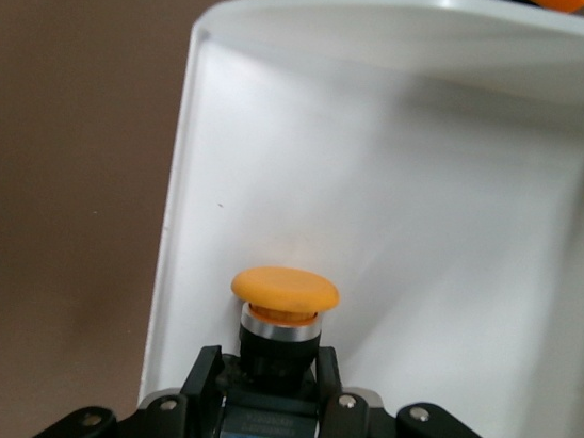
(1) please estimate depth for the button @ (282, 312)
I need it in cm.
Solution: 13.9 centimeters
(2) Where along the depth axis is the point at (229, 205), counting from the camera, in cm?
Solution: 16.3 centimeters
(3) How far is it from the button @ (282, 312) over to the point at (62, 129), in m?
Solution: 0.316 meters
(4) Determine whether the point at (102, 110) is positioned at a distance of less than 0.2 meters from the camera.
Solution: No
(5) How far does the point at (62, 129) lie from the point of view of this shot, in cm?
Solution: 35.9 centimeters
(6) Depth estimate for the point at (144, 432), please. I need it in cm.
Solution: 10.4 centimeters
